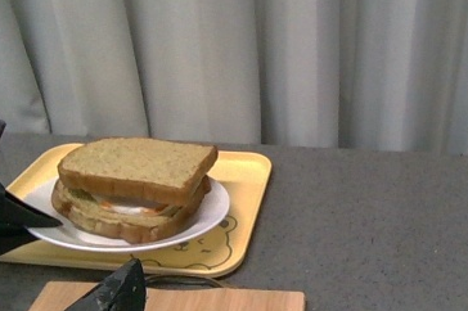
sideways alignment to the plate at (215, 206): 10.0 centimeters to the left.
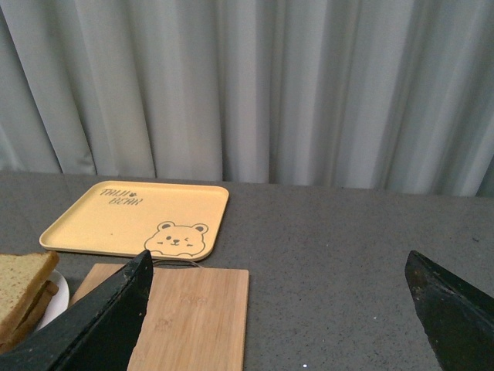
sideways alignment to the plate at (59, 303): 25.7 centimeters to the left.
